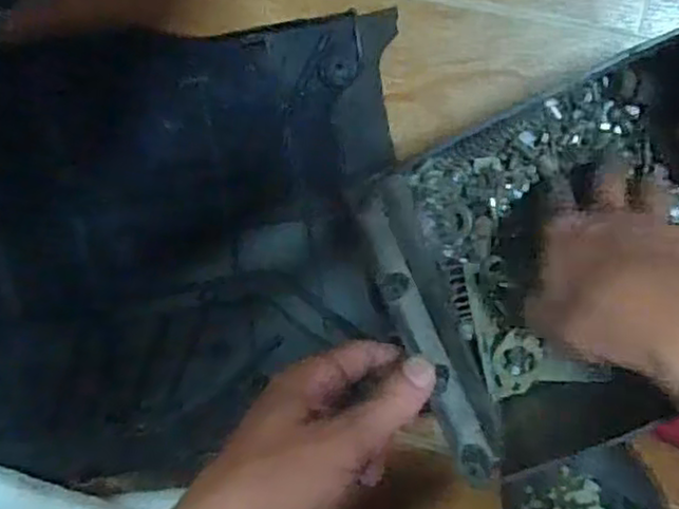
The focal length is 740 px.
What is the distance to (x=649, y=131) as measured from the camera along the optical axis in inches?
17.45

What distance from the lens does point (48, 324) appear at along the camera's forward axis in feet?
1.858

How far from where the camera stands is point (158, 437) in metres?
0.543

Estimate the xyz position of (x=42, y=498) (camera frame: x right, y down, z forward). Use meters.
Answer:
(-0.211, 0.174, 0.558)

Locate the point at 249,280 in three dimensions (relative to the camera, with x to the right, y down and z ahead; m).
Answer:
(-0.061, 0.017, 0.519)

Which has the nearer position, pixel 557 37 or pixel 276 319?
pixel 557 37

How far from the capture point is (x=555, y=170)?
454 mm

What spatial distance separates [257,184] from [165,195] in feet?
0.224

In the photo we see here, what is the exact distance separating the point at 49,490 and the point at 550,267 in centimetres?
40.3

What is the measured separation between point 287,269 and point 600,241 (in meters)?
0.230

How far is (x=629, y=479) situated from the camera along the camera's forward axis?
46.3 cm

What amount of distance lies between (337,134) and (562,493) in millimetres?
273

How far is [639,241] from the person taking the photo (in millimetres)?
340

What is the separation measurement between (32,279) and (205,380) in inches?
6.06

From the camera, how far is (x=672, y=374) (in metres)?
0.294

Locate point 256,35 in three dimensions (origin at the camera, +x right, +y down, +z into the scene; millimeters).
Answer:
(-55, -148, 492)

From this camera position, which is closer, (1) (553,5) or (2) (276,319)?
(1) (553,5)

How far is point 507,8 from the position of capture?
0.465 metres

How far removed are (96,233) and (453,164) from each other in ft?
0.864

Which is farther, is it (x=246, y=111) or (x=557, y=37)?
(x=246, y=111)

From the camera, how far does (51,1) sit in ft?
1.636
